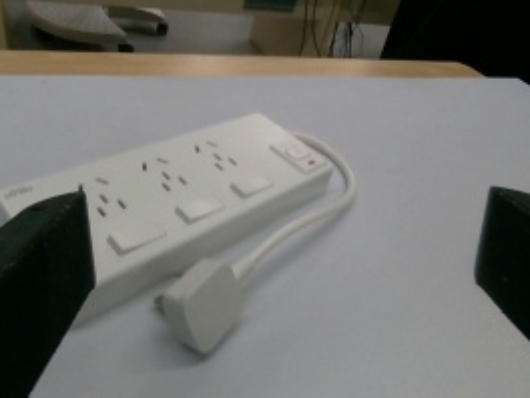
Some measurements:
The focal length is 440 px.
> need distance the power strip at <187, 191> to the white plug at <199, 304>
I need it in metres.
0.088 m.
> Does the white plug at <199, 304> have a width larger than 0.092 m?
No.
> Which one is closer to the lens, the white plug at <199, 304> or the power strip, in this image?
The white plug.
